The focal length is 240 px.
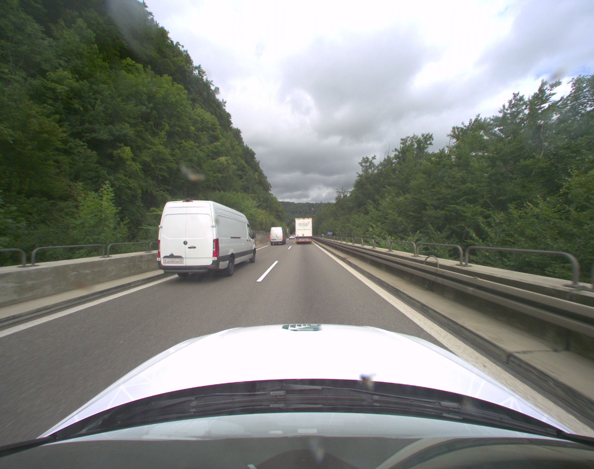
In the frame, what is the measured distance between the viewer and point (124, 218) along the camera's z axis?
11.7 m

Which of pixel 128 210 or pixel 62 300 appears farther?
pixel 128 210

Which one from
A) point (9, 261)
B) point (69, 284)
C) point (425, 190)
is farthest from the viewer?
point (425, 190)

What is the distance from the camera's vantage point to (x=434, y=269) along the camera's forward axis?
207 inches

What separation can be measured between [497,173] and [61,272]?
73.5ft

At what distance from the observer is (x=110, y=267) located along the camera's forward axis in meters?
7.33

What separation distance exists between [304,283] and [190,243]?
3472 millimetres

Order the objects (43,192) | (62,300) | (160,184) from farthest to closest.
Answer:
(160,184)
(43,192)
(62,300)

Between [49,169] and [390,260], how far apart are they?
58.0 ft

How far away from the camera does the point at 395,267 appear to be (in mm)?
7788

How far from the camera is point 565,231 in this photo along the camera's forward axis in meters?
8.11

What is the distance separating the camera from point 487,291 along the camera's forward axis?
12.4 feet

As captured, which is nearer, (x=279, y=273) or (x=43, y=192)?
(x=279, y=273)

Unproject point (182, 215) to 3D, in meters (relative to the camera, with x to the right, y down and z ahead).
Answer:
(-3.03, -0.49, 6.34)

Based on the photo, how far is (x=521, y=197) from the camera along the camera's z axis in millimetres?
14596

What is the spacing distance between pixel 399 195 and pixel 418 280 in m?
28.8

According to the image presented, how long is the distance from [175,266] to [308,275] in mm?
4416

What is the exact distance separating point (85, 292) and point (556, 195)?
51.3ft

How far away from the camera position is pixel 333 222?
64.9m

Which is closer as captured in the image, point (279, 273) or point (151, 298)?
point (151, 298)

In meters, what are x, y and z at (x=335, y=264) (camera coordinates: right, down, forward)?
(1.89, 1.47, 11.69)

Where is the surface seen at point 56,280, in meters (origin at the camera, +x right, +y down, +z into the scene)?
(-5.67, 1.08, 5.70)

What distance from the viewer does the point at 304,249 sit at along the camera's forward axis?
952 inches
